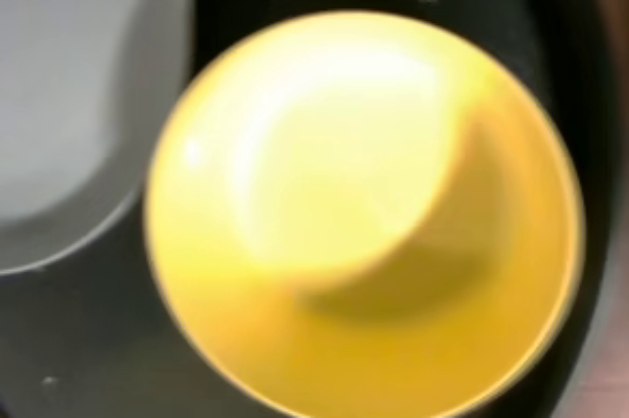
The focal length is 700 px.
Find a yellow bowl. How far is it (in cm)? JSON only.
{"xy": [362, 199], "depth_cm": 23.6}
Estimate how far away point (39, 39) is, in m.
0.248
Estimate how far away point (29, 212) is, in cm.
26.6
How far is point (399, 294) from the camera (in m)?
0.238
